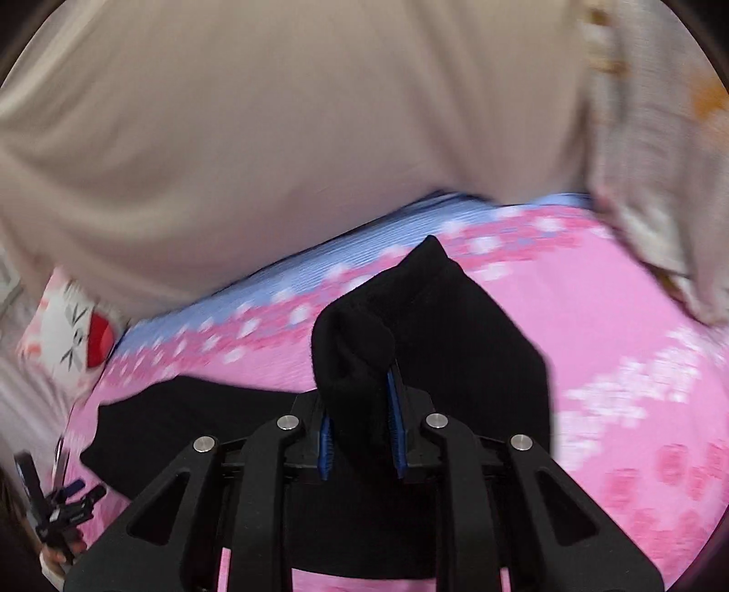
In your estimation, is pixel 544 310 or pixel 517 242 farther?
pixel 517 242

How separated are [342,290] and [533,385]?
0.269 m

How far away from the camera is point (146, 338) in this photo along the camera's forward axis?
57.8 cm

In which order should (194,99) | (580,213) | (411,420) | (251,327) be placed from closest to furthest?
(411,420)
(194,99)
(580,213)
(251,327)

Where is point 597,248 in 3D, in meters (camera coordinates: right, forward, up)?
(0.288, 0.251, 0.059)

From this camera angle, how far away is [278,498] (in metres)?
0.048

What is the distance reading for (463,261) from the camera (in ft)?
1.091

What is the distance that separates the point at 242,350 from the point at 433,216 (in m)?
0.355

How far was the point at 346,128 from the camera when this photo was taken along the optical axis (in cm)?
30.3

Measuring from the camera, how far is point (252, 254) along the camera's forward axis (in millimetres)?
452

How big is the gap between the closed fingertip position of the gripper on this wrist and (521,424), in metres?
0.139

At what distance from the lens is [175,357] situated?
44.7cm

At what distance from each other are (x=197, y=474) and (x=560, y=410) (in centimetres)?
23.0

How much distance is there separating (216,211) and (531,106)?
0.459 meters

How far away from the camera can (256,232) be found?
405mm

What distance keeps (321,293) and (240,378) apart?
16.7 centimetres

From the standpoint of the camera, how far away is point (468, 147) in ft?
1.041

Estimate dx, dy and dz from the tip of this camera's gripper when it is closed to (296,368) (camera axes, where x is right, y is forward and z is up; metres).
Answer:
(-0.077, 0.185, -0.048)

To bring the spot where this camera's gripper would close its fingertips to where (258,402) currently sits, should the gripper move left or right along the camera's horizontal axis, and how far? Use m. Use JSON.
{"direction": "left", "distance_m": 0.116}

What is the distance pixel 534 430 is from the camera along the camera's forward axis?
0.164 metres

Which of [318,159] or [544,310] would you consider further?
[318,159]

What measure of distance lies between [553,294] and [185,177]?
1.565ft

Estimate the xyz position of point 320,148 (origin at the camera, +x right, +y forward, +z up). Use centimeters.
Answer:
(-5.2, 31.8, 18.7)

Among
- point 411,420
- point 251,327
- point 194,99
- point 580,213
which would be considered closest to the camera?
point 411,420

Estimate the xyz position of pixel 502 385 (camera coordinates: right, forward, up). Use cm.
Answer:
(11.1, 19.6, -7.1)

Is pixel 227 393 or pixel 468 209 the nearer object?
pixel 227 393

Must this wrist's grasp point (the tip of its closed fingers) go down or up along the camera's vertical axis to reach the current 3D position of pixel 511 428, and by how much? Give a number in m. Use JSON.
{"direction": "down", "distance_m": 0.062}
